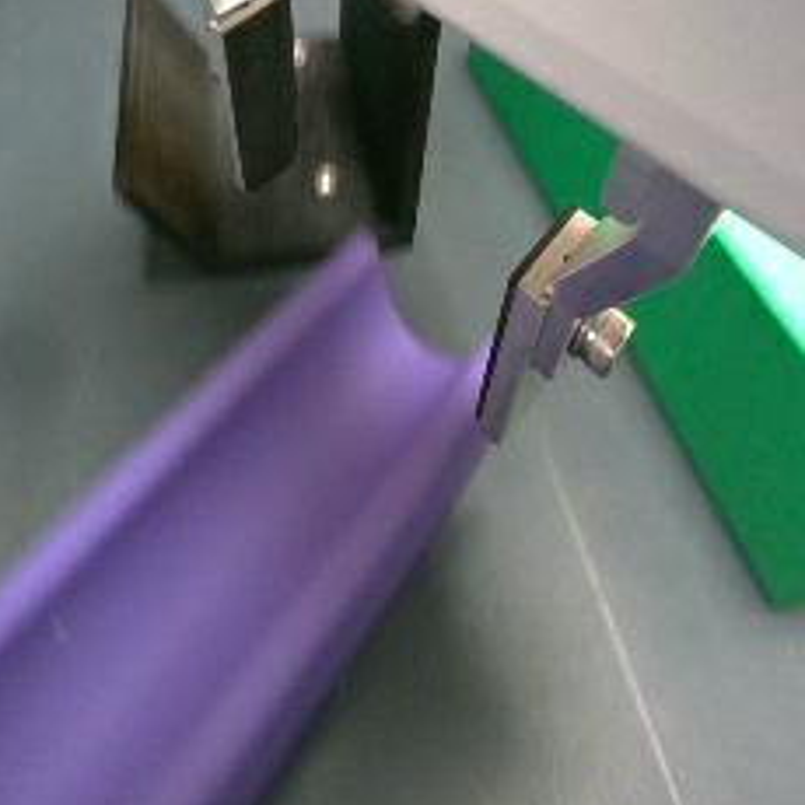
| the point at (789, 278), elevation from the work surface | 4.9 cm. |
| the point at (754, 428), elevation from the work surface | 2.5 cm. |
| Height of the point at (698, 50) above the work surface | 12.1 cm. |
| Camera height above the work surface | 14.9 cm. |
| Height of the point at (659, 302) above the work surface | 2.1 cm. |
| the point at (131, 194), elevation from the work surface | 3.4 cm. |
